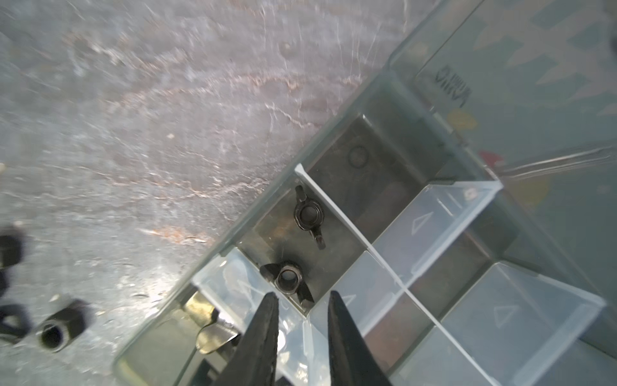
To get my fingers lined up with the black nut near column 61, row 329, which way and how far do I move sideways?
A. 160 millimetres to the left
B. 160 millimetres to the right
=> A
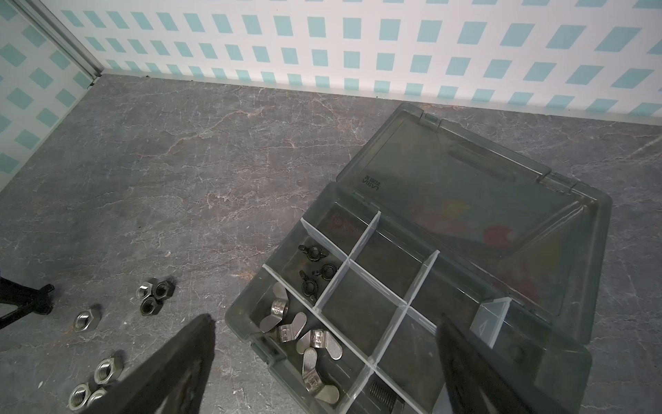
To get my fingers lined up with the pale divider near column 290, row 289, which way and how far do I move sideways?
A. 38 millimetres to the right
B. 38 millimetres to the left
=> B
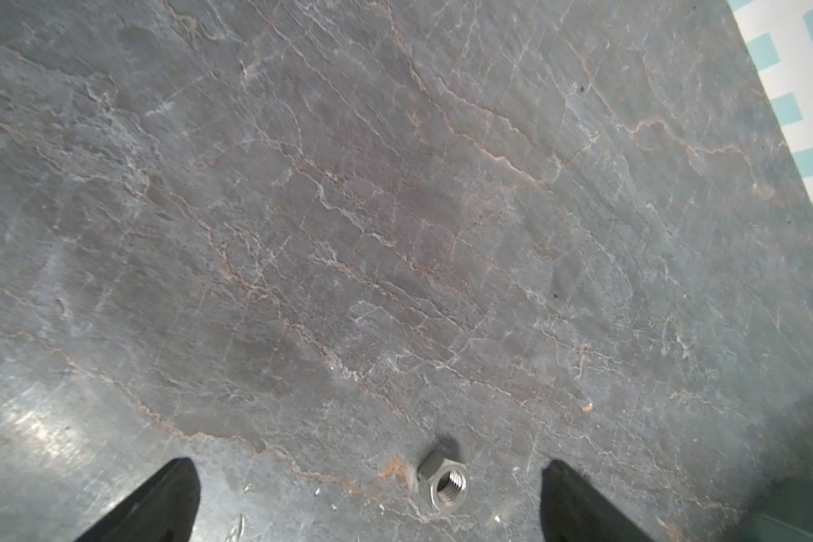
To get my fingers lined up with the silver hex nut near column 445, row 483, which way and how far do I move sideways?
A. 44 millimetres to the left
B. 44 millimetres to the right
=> B
